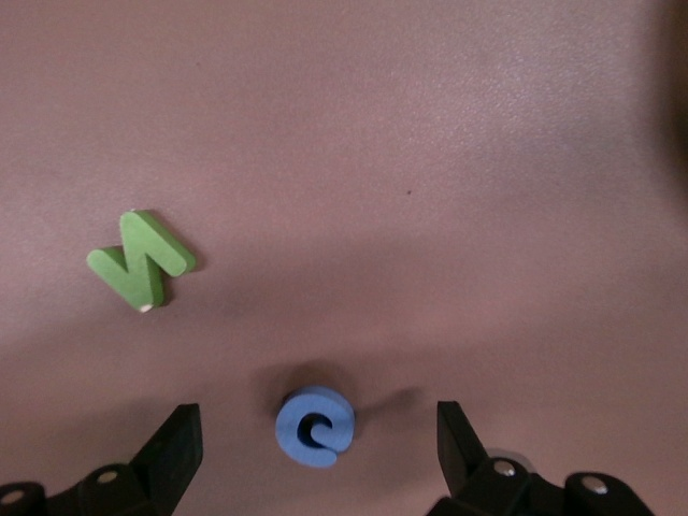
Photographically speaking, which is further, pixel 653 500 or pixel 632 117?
pixel 653 500

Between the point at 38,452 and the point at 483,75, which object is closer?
the point at 483,75

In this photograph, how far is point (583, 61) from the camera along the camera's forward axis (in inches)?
5.81

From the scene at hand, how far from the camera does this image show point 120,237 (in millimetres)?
167

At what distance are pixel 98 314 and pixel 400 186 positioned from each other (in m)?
0.135

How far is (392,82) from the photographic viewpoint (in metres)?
0.153

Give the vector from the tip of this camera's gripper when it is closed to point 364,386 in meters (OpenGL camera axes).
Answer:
(0.018, 0.008, -0.007)

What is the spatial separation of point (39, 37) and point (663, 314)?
0.262m

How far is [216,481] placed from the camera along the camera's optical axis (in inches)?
7.12

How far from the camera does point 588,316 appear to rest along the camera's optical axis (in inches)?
6.34

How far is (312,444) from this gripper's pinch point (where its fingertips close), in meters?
0.017

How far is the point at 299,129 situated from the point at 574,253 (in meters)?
0.115

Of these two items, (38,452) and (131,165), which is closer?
(131,165)

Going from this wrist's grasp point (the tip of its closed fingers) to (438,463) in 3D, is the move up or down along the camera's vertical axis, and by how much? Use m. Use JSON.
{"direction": "down", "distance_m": 0.026}

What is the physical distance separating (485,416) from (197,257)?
0.438ft

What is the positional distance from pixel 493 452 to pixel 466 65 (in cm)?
15.3

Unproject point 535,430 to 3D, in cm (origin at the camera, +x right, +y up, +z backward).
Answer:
(7.8, -7.0, -16.9)

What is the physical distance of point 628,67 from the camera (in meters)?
0.147

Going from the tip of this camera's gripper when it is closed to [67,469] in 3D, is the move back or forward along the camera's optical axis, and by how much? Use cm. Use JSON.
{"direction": "forward", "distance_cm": 2.0}

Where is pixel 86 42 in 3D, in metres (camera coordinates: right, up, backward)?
(-0.099, 0.082, -0.156)

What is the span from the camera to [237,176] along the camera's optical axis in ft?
0.527

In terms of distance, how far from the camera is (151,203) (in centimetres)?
16.4

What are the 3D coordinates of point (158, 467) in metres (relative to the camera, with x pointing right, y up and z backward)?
(-0.053, -0.059, -0.116)

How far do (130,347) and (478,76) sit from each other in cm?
17.5

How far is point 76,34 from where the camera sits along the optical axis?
15.6 cm
